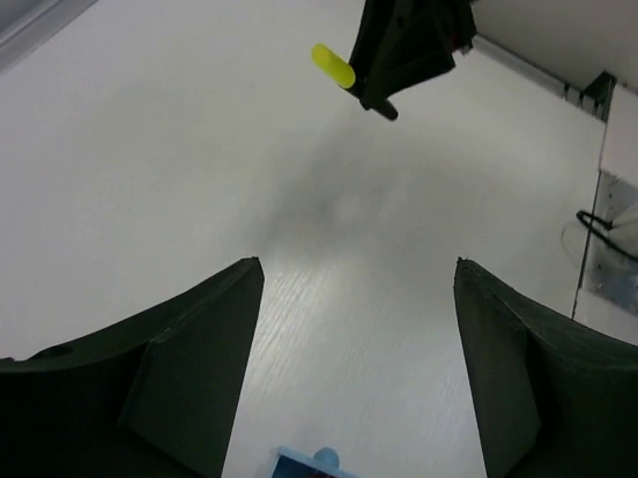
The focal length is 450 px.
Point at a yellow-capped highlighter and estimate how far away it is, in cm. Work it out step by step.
Location: (325, 57)
Endpoints: (314, 47), (353, 83)
Apparent span = sqrt((353 - 314)**2 + (83 - 47)**2) = 53 px
Actual span ~ 3.9 cm
Depth = focal length * actual span / apparent span = 450 * 3.9 / 53 = 33.1 cm
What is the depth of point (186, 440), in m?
0.093
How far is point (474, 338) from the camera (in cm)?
12.1
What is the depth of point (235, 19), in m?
0.600
